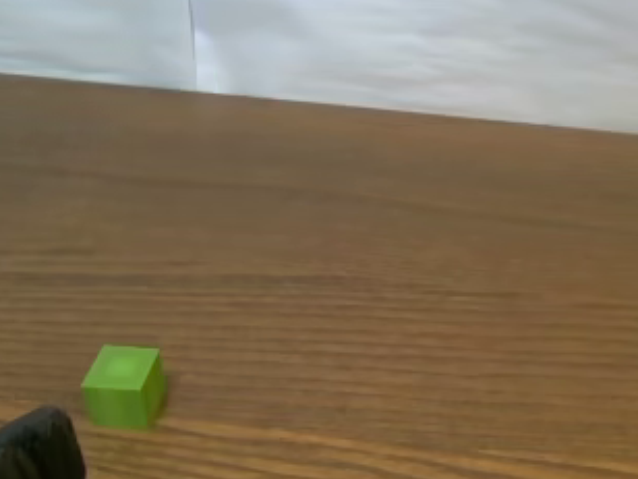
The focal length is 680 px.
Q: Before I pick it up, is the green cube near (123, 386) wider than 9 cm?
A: nope
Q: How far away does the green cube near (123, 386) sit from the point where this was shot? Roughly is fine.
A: Roughly 30 cm from the viewpoint.
